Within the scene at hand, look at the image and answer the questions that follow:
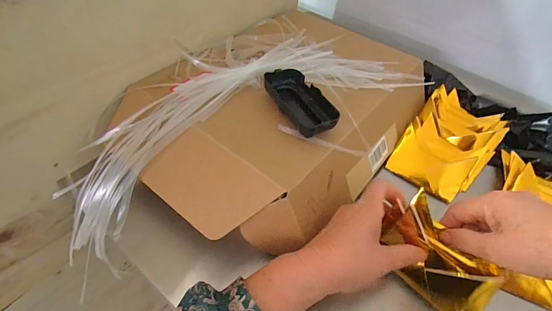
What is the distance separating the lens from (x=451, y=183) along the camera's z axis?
0.430 m

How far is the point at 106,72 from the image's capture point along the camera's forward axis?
38.1 cm

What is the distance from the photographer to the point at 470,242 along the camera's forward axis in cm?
28.6

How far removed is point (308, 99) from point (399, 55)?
8.74 inches

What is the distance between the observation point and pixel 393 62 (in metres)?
0.481

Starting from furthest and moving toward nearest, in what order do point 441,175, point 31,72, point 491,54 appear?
1. point 491,54
2. point 441,175
3. point 31,72

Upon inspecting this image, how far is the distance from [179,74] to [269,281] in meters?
0.290

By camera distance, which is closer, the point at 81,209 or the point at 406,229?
the point at 406,229

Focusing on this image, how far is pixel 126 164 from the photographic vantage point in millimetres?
341

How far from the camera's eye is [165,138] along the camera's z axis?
13.79 inches

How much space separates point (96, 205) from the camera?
1.145 ft

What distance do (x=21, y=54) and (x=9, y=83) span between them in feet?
0.104

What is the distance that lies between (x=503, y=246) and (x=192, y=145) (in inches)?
11.99

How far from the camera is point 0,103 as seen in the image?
31.7cm

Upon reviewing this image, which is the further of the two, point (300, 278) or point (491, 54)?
point (491, 54)

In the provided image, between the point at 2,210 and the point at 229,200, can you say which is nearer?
the point at 229,200

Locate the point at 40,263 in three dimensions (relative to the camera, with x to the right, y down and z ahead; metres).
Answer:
(-0.339, 0.155, 0.452)

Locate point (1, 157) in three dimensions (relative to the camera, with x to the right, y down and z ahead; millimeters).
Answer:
(-294, 2, 336)

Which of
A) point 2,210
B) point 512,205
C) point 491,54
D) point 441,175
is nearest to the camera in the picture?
point 512,205

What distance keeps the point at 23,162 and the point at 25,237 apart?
11.7cm

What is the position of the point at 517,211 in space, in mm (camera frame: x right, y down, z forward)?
(199, 46, 259)

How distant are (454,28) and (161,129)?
52.5 cm

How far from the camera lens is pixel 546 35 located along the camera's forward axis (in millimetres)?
487
